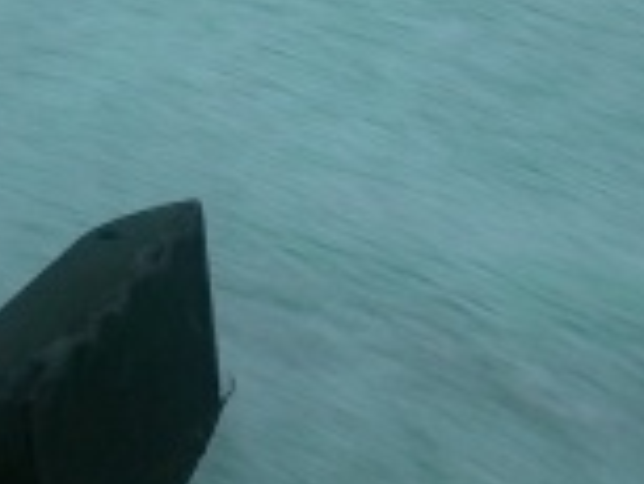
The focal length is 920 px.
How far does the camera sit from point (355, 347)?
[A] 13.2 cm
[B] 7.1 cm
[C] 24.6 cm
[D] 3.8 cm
A
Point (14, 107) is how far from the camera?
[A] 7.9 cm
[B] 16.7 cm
B
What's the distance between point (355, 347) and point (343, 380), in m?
0.005 m
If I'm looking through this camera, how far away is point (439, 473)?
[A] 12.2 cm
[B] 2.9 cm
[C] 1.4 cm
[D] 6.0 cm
A
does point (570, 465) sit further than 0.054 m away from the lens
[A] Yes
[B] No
A
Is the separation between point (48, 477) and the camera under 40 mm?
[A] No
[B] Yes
A
